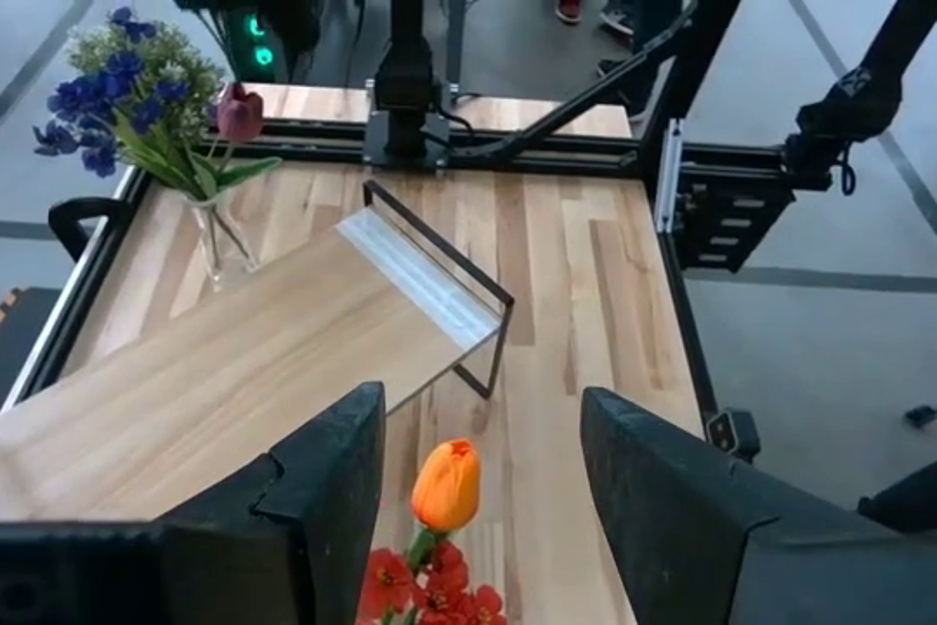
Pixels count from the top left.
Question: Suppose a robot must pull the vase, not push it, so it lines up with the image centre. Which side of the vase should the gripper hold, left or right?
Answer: right

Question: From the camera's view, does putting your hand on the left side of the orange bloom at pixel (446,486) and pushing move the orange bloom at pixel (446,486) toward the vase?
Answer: no

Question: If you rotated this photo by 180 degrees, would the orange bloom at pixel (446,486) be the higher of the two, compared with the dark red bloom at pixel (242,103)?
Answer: yes

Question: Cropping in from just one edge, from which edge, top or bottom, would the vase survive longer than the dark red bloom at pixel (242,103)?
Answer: top

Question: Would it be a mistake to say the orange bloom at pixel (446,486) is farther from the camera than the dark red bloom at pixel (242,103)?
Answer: yes

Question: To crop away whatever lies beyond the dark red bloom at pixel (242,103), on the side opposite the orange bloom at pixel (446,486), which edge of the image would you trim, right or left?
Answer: left

